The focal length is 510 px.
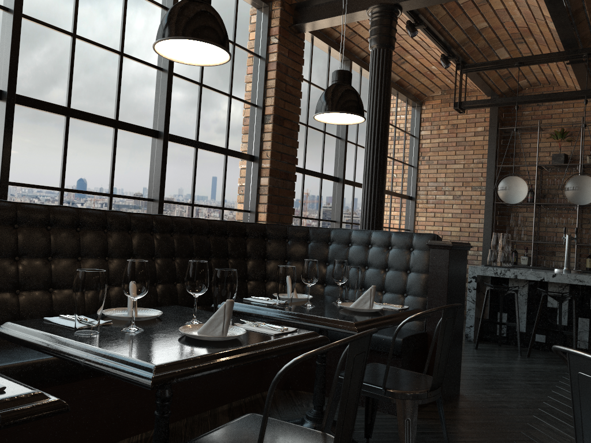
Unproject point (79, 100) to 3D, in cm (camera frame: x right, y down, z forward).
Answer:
(-152, -86, 361)

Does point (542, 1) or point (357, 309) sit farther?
point (542, 1)

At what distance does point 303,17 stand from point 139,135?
2.27 meters

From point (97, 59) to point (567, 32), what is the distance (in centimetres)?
476

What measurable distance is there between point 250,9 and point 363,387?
400cm

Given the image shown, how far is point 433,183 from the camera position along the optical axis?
27.6ft

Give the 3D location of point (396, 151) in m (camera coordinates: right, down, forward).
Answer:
(1.59, -1.10, 8.06)

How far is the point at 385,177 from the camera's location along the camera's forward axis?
7.57 meters

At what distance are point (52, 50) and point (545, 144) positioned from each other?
23.1 feet

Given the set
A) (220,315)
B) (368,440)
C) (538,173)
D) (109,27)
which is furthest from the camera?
(538,173)

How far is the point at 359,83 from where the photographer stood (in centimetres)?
697

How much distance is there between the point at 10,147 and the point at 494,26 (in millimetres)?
5223

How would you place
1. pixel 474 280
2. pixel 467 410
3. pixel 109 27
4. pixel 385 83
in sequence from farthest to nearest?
pixel 474 280 → pixel 385 83 → pixel 109 27 → pixel 467 410

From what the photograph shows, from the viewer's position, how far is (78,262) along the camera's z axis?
117 inches

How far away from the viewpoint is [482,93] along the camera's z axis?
8041 millimetres

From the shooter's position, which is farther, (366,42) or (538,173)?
(538,173)

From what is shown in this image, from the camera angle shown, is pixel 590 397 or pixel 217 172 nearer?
pixel 590 397

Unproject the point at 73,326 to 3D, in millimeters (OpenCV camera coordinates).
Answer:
(-761, 361, 1754)

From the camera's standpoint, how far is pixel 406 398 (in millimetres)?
2282

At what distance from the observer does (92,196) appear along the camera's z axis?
12.2ft

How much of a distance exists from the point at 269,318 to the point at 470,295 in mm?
4251

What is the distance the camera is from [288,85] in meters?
5.28

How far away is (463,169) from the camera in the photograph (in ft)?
26.7
